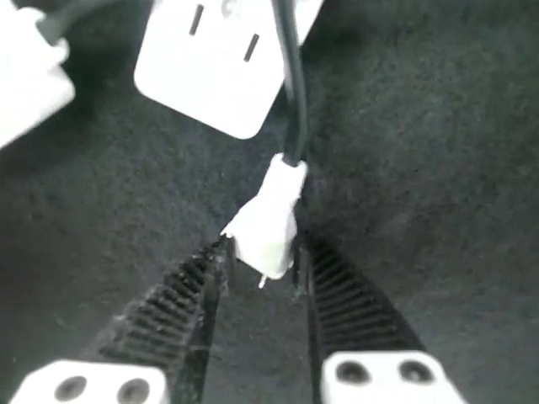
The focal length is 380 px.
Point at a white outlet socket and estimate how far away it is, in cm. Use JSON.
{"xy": [210, 62], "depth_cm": 8.9}
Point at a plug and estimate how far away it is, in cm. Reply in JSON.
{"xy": [263, 227], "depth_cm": 11.3}
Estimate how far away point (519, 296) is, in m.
0.129
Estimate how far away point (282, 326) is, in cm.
14.8
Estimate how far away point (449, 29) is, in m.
0.088
